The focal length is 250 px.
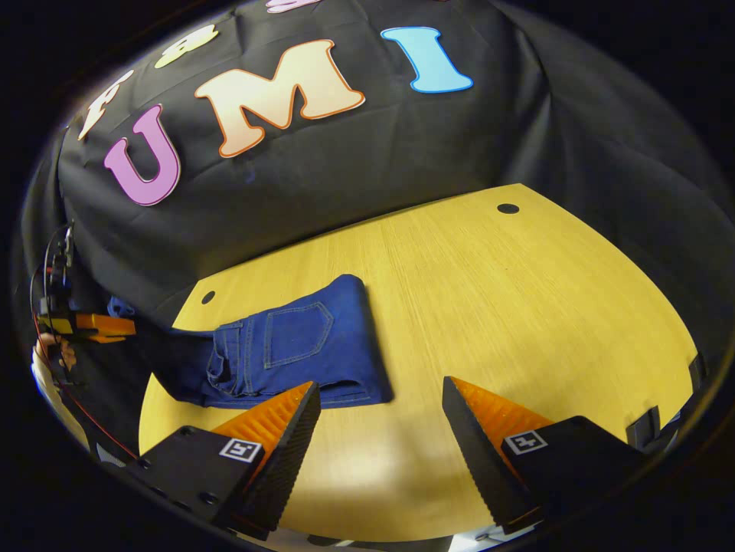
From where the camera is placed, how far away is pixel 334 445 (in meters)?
0.238

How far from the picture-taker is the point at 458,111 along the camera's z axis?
0.460 m

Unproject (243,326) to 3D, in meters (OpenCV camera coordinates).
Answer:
(-0.220, 0.100, 0.393)

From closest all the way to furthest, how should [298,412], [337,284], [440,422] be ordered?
[298,412]
[440,422]
[337,284]

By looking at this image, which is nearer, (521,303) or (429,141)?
(521,303)

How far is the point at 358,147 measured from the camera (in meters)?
0.508

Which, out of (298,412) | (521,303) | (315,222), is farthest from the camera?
(315,222)

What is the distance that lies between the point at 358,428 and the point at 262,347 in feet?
0.661

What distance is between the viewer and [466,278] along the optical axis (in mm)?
403

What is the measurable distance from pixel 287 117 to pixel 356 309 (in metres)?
0.490

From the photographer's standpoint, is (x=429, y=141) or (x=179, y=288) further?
(x=179, y=288)

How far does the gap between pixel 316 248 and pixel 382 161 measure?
0.301 metres

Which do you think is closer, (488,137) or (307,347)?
(307,347)

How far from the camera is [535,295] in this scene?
0.325 meters

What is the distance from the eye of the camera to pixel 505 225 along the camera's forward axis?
48.9 centimetres

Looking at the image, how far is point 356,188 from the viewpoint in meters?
0.582

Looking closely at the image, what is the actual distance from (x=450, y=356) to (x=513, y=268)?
220mm

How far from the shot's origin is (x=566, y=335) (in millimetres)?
252

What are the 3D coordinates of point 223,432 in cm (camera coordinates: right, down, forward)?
(-6.7, 8.0, 7.6)

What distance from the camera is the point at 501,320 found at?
0.314m

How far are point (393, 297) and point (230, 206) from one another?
1.600 ft

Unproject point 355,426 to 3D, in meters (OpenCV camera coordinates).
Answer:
(-0.017, 0.212, 0.256)

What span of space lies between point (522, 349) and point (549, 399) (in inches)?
3.53
